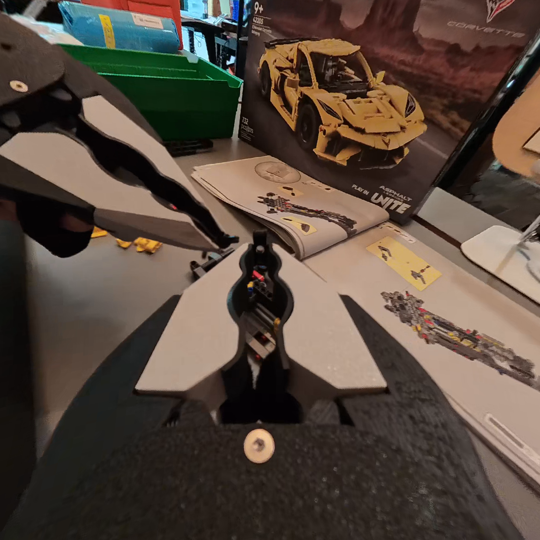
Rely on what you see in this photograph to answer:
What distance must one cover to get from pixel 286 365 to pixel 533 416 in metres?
0.27

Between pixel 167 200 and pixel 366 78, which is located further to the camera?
pixel 366 78

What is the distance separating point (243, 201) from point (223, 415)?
0.28m

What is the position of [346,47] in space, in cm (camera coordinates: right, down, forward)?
(10.4, -30.1, 34.8)

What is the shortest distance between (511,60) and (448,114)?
0.199ft

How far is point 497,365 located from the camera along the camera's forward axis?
0.24 meters

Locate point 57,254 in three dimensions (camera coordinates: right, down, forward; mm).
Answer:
(-124, -9, 143)

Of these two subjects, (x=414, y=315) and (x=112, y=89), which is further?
(x=414, y=315)

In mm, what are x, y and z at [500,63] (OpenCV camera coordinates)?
(237, -212, 268)

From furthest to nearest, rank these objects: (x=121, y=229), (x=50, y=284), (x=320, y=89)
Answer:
1. (x=320, y=89)
2. (x=50, y=284)
3. (x=121, y=229)

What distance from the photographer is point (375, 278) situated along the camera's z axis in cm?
29.7

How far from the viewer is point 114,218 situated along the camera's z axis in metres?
0.12

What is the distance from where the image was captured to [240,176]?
0.43 meters

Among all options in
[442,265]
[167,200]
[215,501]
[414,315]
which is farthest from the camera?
[442,265]

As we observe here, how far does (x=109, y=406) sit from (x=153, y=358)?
1.5 cm

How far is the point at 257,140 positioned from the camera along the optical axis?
514 mm

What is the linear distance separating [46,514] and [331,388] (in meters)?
0.06

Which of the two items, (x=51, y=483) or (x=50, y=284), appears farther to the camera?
(x=50, y=284)

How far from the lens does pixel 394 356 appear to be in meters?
0.07

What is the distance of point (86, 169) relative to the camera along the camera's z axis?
0.12 metres

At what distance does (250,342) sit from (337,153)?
350mm

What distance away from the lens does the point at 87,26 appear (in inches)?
32.44

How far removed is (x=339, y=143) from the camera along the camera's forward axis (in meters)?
0.41
